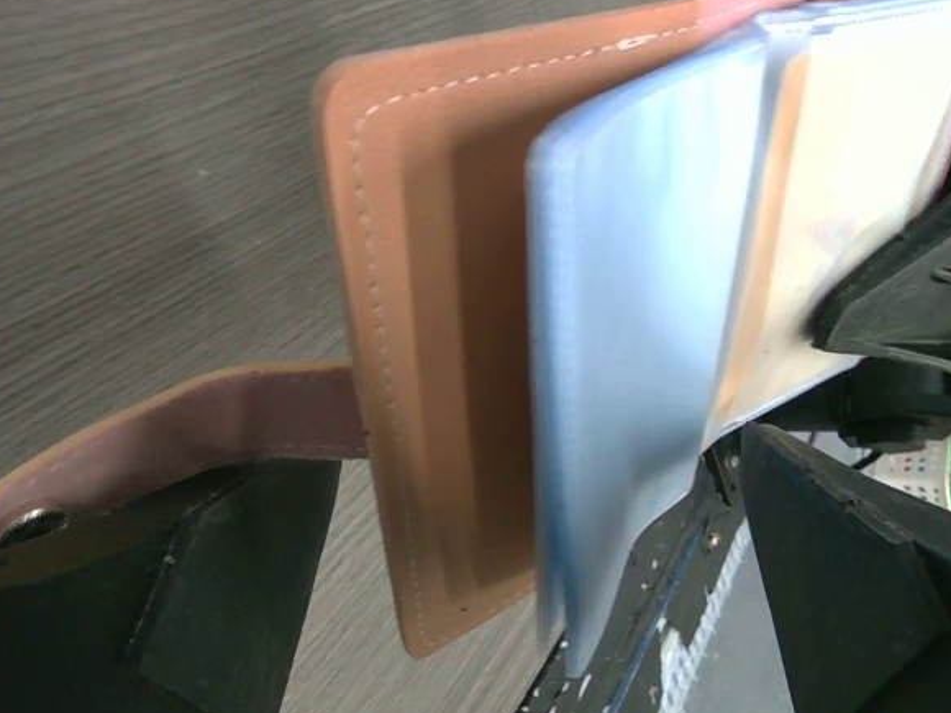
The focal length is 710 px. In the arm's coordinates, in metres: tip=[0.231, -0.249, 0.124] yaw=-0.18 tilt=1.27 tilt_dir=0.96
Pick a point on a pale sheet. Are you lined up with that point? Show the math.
Pale sheet: at (856, 195)
Going straight down, the gripper lands at: (244, 443)
Error right in the image ≈ 0.028 m
Error up in the image ≈ 0.047 m
Image right, in the arm's axes = (cos(yaw), sin(yaw)) = (cos(-0.18), sin(-0.18)) = (0.984, -0.179)
Image up, in the arm's axes = (-sin(yaw), cos(yaw)) = (0.179, 0.984)
Move = error right × image right + error up × image up = 0.028 × (0.984, -0.179) + 0.047 × (0.179, 0.984) = (0.036, 0.041) m
New position = tip + move = (0.231, -0.249) + (0.036, 0.041) = (0.267, -0.208) m
Length of the move = √(0.036² + 0.041²) = 0.055 m
Lined up (within 0.02 m)? 0.055 ≥ 0.02, so no
